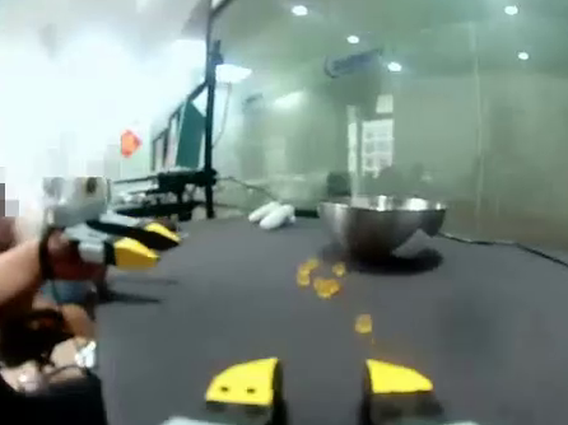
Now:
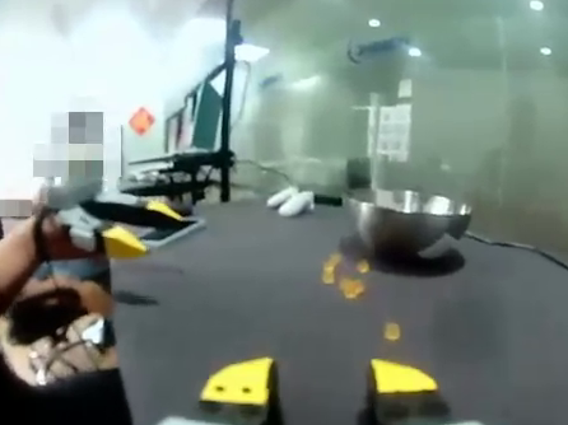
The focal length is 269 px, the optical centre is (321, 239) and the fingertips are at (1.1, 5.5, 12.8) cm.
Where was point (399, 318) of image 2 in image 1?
[375, 314]
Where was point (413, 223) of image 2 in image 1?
[386, 221]
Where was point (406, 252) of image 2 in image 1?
[382, 252]
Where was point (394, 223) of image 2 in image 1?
[368, 222]
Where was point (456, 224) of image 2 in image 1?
[429, 220]
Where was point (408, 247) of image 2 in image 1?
[383, 246]
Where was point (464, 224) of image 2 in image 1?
[438, 220]
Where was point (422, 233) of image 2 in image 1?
[395, 231]
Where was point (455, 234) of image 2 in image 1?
[429, 231]
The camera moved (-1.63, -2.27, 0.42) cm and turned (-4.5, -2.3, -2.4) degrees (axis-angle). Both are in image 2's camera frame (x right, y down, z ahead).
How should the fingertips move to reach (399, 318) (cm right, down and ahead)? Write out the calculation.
Same point in image 1: (375, 314)
Lens distortion: too large to triangulate
Depth ~ 24.2 cm
Right of the camera ~ 7.4 cm
Down from the camera ~ 7.5 cm
Offset = (right, down, depth) - fingertips = (7.4, 7.5, 24.2) - (1.1, 5.5, 12.8) = (6.3, 2.0, 11.4) cm
Between the fingers? no
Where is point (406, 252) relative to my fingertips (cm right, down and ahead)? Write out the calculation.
Same point in image 1: (382, 252)
Lens distortion: small
With the camera's turn undone = (382, 252) rotated by (4.5, 2.3, 2.4) degrees = (393, 234)
Disparity in y = 234 - 252 = -18 px
Pixels from centre = 234 - 239 = -5 px
Depth = (focal length * move down - pixels from centre * move ahead) / disparity = (269 * (-2.27) - (-5) * 0.42) / (-18) = (-610.63 - (-2.1)) / (-18) = -608.53 / (-18) = 33.8 cm
Right of the camera ~ 11.1 cm
Down from the camera ~ 1.7 cm
Offset = (right, down, depth) - fingertips = (11.1, 1.7, 33.8) - (1.1, 5.5, 12.8) = (10.0, -3.8, 21.0) cm
Between the fingers? no
